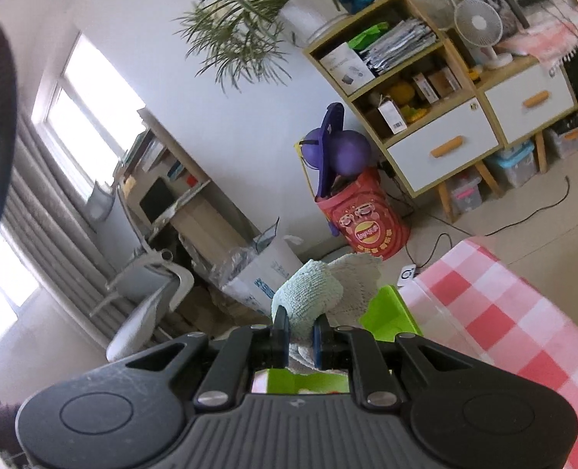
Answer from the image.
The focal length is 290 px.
Tell me which of the green bin at (x=387, y=312) and the tablecloth at (x=506, y=307) is more distant from the lens.
green bin
Point (x=91, y=281) nearer to the lens than the pale green towel at (x=310, y=297)? Answer yes or no.
no
How far is the tablecloth at (x=506, y=307) located from the green bin at (x=387, y=312), in millimeters? Digits only.
191
Give the depth of point (x=448, y=82) relative to the camera. Give it in millimeters. Digits only.
764
As seen in the photo, which lies farther from the camera: point (x=416, y=177) or point (x=136, y=244)?
point (x=136, y=244)
Give me the range from the camera to point (x=189, y=249). Give it in millimeters. Digits only.
1267
